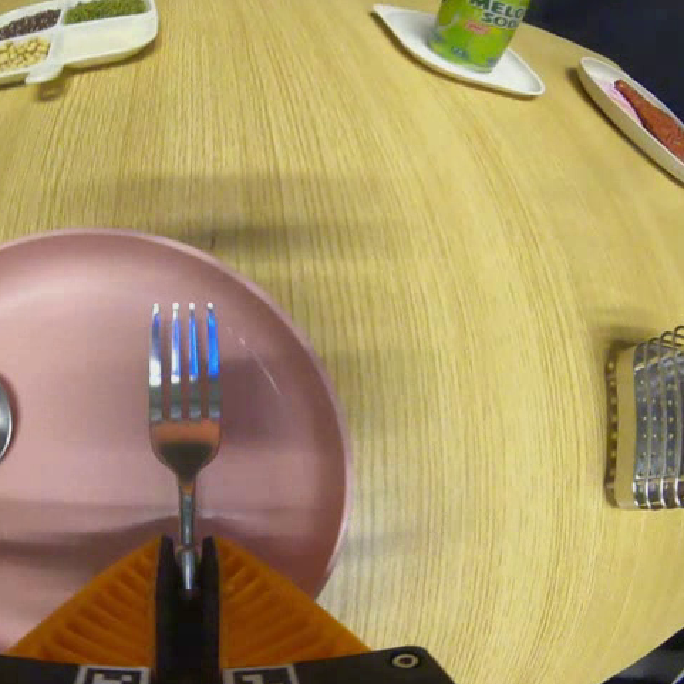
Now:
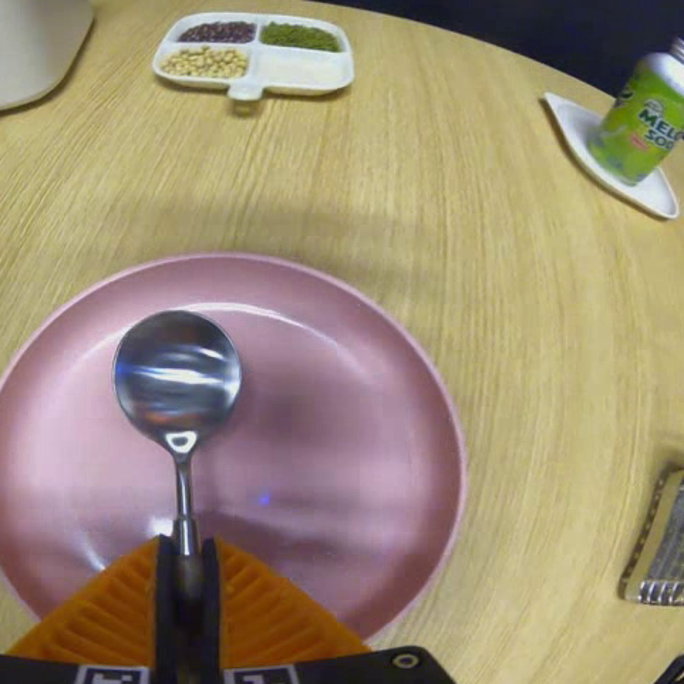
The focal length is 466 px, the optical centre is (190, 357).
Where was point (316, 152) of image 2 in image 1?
[125, 113]
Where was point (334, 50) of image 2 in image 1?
[139, 12]
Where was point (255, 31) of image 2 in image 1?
[60, 15]
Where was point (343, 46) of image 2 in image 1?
[148, 6]
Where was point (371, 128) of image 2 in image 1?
[183, 76]
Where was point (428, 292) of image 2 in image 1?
[266, 219]
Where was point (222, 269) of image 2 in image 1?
[32, 256]
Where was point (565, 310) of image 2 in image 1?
[435, 208]
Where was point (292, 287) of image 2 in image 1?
[99, 255]
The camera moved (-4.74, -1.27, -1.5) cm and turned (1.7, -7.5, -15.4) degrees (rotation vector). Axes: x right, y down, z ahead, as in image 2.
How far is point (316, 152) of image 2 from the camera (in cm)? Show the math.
Same point in image 1: (125, 113)
Lens distortion: too large to triangulate
Depth by eye ≈ 28.2 cm
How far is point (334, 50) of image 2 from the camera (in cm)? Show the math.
Same point in image 1: (139, 12)
Lens distortion: too large to triangulate
Depth by eye ≈ 31.3 cm
